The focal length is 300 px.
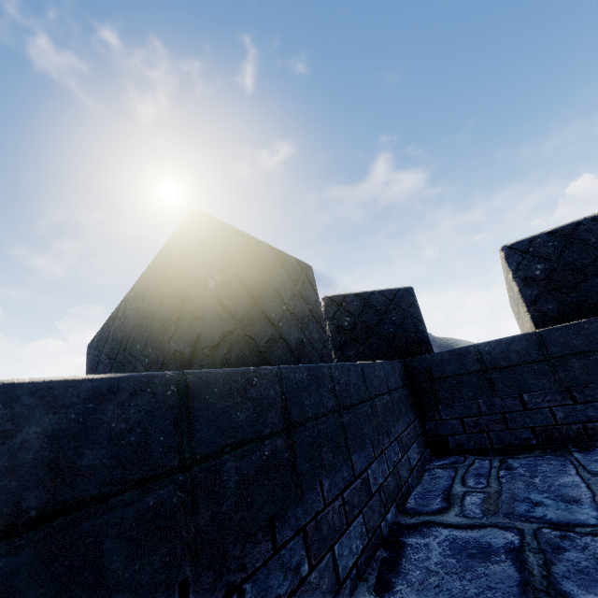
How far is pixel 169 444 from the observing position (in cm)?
85

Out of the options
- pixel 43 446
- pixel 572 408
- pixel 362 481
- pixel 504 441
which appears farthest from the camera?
pixel 504 441

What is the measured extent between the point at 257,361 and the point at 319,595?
1.02m

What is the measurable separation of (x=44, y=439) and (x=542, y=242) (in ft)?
13.4

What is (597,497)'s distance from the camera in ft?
5.66

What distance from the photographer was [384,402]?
244 centimetres

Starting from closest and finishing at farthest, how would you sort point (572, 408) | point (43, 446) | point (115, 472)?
point (43, 446), point (115, 472), point (572, 408)

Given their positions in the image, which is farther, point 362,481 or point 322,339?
point 322,339

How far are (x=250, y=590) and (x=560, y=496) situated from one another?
198cm

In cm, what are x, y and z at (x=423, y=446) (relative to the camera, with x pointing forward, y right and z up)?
(302, 126, -148)

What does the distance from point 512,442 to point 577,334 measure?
1.14 meters

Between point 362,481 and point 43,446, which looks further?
point 362,481

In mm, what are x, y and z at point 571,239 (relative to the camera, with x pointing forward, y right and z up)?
(3018, 2749, 599)

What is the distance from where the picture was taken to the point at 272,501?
1099 millimetres

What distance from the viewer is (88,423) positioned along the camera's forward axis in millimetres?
701

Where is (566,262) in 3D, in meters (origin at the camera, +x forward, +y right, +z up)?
(3.01, 2.69, 0.37)

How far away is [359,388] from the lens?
210cm

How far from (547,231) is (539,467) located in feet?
7.58

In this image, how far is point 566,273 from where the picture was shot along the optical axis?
9.83 feet

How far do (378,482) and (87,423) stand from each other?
180 cm

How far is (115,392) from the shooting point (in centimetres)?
77

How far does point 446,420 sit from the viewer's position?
10.2ft

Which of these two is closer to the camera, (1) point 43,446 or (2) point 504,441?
(1) point 43,446
